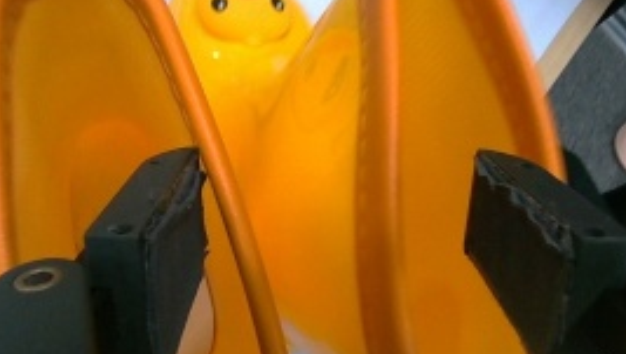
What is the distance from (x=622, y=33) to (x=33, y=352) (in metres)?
1.54

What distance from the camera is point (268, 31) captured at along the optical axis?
28.8 centimetres

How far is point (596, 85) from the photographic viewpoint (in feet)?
4.09

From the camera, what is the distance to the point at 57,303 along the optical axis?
6.5cm

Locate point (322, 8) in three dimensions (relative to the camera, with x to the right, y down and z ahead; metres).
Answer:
(0.006, -0.106, 0.323)

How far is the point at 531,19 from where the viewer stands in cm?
37.2

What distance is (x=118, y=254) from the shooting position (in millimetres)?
74

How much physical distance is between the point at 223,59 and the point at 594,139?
3.875 ft

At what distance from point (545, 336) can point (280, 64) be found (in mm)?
228

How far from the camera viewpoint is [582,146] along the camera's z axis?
1204mm

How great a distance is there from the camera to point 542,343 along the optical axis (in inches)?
3.36

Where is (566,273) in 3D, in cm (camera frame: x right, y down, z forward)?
(3.9, 1.5, 7.8)

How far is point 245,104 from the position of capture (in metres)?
0.28

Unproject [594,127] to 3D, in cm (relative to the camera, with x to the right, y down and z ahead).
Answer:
(67.2, -11.7, 122.4)

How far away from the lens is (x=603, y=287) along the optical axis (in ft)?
0.26
